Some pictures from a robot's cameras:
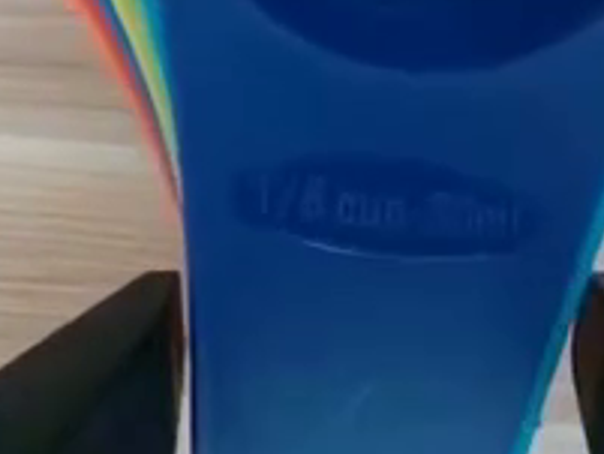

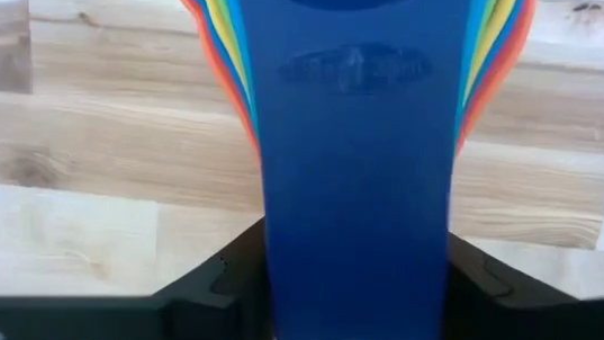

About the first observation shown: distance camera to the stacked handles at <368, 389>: 9.5 cm
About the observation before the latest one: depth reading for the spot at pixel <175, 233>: 16.6 cm
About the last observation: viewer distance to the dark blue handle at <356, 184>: 6.5 cm
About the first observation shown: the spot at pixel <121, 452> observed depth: 8.2 cm
